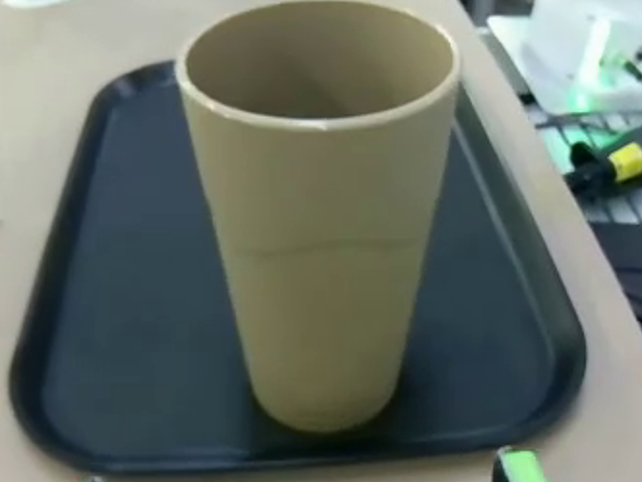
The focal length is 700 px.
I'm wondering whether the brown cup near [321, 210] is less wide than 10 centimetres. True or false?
True.
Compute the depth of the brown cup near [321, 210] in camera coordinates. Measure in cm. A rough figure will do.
19
